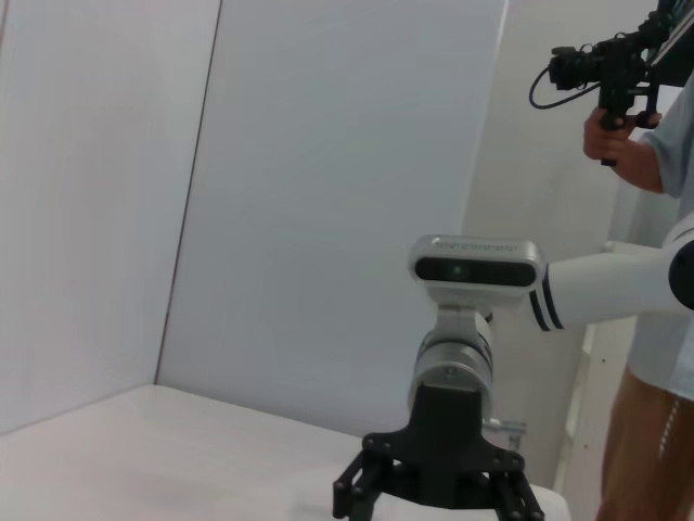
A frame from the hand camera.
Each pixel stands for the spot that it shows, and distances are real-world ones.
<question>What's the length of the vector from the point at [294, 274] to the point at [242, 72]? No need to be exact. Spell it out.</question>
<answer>Two hundred ninety-six millimetres</answer>
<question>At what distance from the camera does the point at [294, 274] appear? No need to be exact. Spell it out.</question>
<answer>Nine hundred forty-two millimetres</answer>
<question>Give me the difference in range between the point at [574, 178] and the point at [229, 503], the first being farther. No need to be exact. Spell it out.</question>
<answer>One thousand two hundred fifty-eight millimetres</answer>
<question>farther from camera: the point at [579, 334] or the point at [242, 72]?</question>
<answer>The point at [579, 334]</answer>
